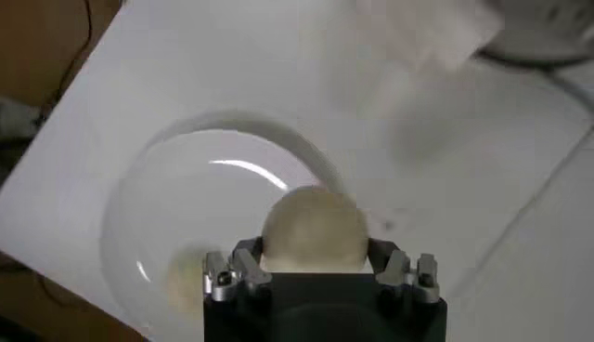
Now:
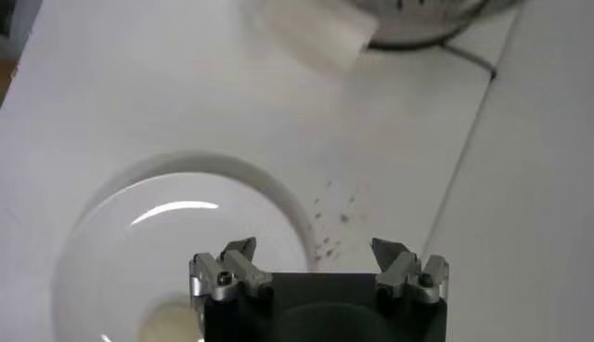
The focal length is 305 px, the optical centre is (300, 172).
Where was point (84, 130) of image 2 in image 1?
[170, 70]
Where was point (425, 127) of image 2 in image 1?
[500, 155]
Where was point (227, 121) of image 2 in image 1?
[302, 95]
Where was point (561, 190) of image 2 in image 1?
out of view
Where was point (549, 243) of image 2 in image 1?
out of view
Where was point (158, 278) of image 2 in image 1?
[197, 225]
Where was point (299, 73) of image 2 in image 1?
[385, 66]
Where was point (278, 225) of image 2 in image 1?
hidden
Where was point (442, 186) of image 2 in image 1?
[499, 220]
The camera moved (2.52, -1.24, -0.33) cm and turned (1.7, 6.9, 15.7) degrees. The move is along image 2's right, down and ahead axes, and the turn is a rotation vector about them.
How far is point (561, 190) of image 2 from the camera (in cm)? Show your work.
Same point in image 1: out of view, so can't triangulate
Estimated depth ~ 33.6 cm
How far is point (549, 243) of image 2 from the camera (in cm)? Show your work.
Same point in image 1: out of view, so can't triangulate
Estimated depth ~ 32.6 cm
